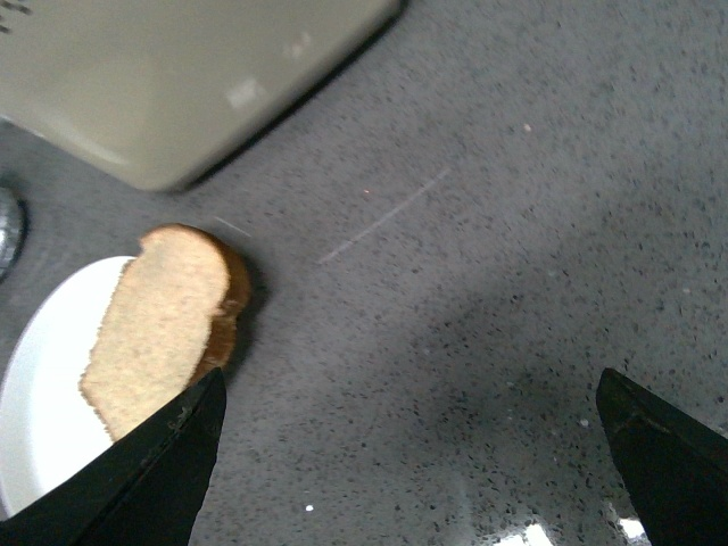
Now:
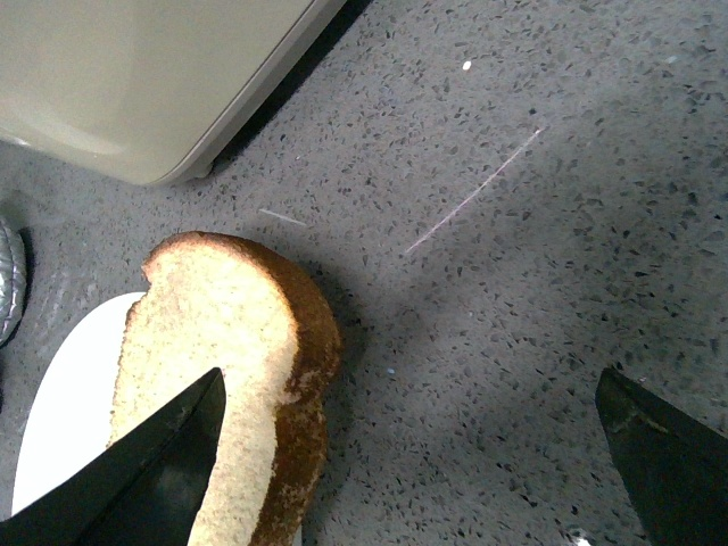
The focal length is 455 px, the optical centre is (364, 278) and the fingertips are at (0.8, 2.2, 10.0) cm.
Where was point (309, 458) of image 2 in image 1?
[225, 345]
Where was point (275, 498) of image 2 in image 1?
[204, 362]
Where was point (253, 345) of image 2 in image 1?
[202, 286]
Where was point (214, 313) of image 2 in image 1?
[182, 269]
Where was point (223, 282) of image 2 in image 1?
[190, 253]
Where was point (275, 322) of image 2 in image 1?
[218, 275]
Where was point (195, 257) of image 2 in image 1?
[174, 238]
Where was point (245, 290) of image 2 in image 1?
[202, 258]
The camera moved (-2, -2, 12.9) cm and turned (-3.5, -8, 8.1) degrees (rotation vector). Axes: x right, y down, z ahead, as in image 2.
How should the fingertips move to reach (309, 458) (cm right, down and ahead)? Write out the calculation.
Same point in image 1: (225, 345)
Lens distortion: small
Corrected for the turn = (225, 345) rotated by (3.5, 8, -8.1) degrees = (301, 329)
Disparity in y = 329 - 458 = -129 px
Pixels from centre = 329 - 278 = 51 px
Depth = (focal length × move down - pixels from centre × move ahead) / disparity = (455 × (-2) - 51 × 12.9) / (-129) = (-910 - 657.9) / (-129) = -1567.9 / (-129) = 12.2 cm
Right of the camera = (x - centre x) × depth / focal length = (309 - 364) × 12.2 / 455 = -1.5 cm
Down from the camera = (y - centre y) × depth / focal length = (458 - 278) × 12.2 / 455 = 4.8 cm
From the fingertips = (right, down, depth) - fingertips = (-1.5, 4.8, 12.2) - (0.8, 2.2, 10.0) = (-2.3, 2.6, 2.2) cm
If I closed now, would that point be between the fingertips? no
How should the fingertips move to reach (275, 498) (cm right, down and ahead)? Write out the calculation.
Same point in image 1: (204, 362)
Lens distortion: small
Corrected for the turn = (204, 362) rotated by (3.5, 8, -8.1) degrees = (284, 347)
Disparity in y = 347 - 498 = -151 px
Pixels from centre = 347 - 278 = 69 px
Depth = (focal length × move down - pixels from centre × move ahead) / disparity = (455 × (-2) - 69 × 12.9) / (-151) = (-910 - 890.1) / (-151) = -1800.1 / (-151) = 11.9 cm
Right of the camera = (x - centre x) × depth / focal length = (275 - 364) × 11.9 / 455 = -2.3 cm
Down from the camera = (y - centre y) × depth / focal length = (498 - 278) × 11.9 / 455 = 5.8 cm
From the fingertips = (right, down, depth) - fingertips = (-2.3, 5.8, 11.9) - (0.8, 2.2, 10.0) = (-3.1, 3.6, 1.9) cm
If I closed now, would that point be between the fingertips? no
